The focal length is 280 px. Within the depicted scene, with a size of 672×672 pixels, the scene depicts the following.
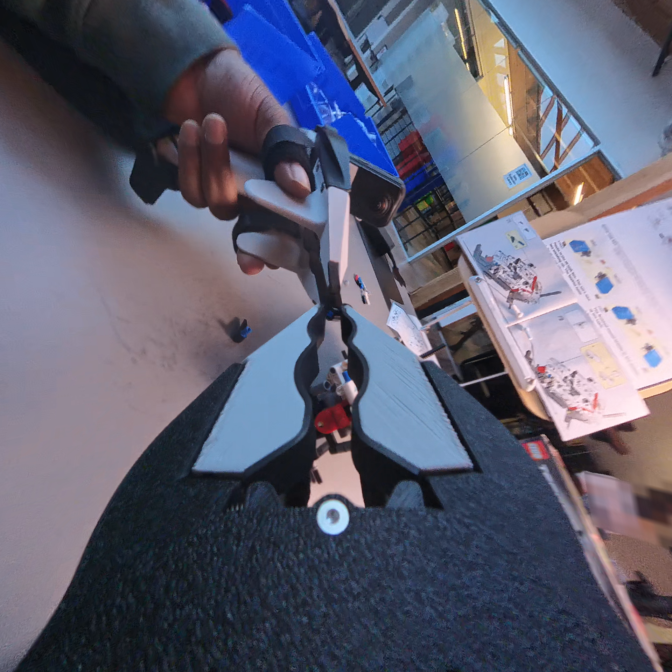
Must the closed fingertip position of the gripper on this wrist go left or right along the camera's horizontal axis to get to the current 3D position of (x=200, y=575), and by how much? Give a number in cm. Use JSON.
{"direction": "left", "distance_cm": 2.1}

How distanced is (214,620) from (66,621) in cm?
2.4

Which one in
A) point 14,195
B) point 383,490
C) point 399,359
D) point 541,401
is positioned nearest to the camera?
point 383,490

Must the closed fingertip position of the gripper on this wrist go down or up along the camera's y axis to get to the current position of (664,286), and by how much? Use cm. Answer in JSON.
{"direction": "up", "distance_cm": 6.8}

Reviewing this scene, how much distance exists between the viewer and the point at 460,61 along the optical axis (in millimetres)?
4206

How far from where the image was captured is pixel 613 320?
1.510ft

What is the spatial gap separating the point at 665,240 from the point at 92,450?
0.808 meters

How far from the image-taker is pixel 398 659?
0.122 ft

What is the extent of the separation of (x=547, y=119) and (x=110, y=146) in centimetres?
530.0

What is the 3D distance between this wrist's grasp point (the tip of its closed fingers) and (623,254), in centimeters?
60.7

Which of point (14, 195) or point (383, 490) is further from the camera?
point (14, 195)

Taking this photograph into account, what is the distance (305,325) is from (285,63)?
0.494 meters

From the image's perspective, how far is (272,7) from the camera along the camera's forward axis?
0.469 m

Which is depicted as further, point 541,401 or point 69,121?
point 541,401

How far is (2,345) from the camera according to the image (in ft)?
0.419

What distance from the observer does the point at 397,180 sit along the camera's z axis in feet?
0.834

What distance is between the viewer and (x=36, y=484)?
119 millimetres

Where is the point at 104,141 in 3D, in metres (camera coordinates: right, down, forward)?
(-0.174, -0.147, 0.213)

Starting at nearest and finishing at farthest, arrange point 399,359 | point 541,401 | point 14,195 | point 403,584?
1. point 403,584
2. point 399,359
3. point 14,195
4. point 541,401

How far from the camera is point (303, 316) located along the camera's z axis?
0.400 ft

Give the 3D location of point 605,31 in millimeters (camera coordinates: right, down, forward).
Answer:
(2990, -3378, 3126)

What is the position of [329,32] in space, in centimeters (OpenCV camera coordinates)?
(-6.6, -308.2, 286.2)

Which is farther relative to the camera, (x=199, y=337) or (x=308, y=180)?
(x=199, y=337)

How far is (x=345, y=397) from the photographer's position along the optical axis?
212mm

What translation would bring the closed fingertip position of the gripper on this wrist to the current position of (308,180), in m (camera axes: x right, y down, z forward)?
(-0.016, -0.077, 0.013)

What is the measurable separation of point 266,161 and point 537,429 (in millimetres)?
2307
